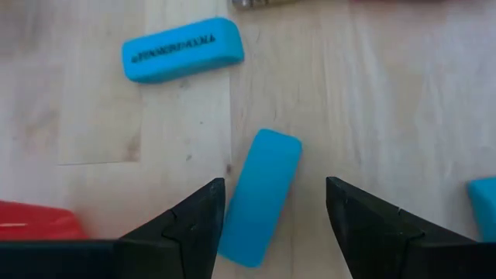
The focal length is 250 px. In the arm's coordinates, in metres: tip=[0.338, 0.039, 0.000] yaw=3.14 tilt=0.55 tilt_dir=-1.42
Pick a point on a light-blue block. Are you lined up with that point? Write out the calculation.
Light-blue block: at (260, 194)
Where the gripper would land: (273, 186)
Offset right in the image ≈ -0.006 m
Offset up in the image ≈ -0.003 m
Image right, in the arm's axes = (cos(yaw), sin(yaw)) = (cos(3.14), sin(3.14)) = (-1.000, 0.002)
Image up, in the arm's axes = (-sin(yaw), cos(yaw)) = (-0.002, -1.000)
Move = offset right × image right + offset up × image up = -0.006 × (-1.000, 0.002) + (-0.003) × (-0.002, -1.000) = (0.006, 0.003) m
New position = tip + move = (0.338, 0.039) + (0.006, 0.003) = (0.344, 0.042) m
Length of the move = √(0.006² + 0.003²) = 0.007 m
Lined up (within 0.02 m)? 0.007 < 0.02, so yes
